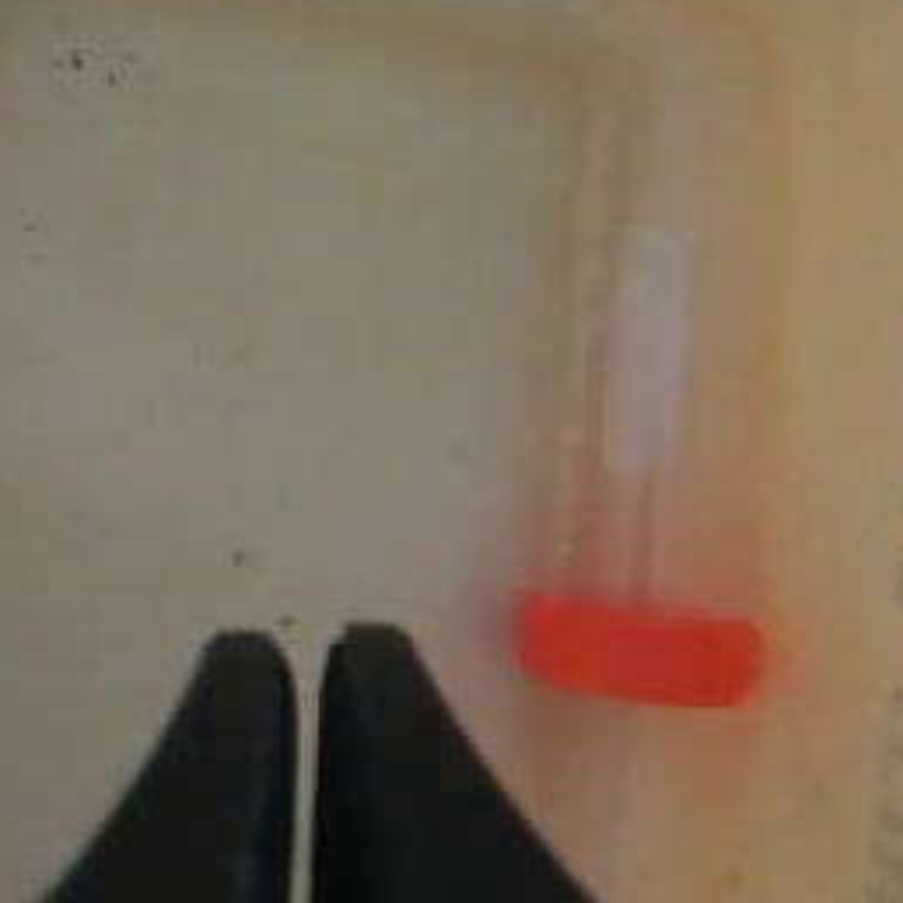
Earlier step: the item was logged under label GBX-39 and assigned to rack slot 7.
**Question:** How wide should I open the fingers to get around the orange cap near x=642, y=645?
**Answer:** Probably around 15 millimeters.

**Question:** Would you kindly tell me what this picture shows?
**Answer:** It is a blurry close-up of two dark gripper fingers over a pale surface, next to a bright red piece with a translucent shape above it.

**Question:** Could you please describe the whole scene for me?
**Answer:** Two dark gripper fingers reach in from the bottom edge over a pale, speckled surface. To their right is a bright red, rounded block-like piece, with a blurry, see-through shape and a whitish patch above it. The far right side of the view is a yellowish tan.

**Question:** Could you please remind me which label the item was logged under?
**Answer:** The item was logged under label GBX-39.

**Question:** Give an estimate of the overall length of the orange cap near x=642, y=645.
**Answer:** I'd say 38 millimeters.

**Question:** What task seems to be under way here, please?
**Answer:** Possibly approaching the red-ended item

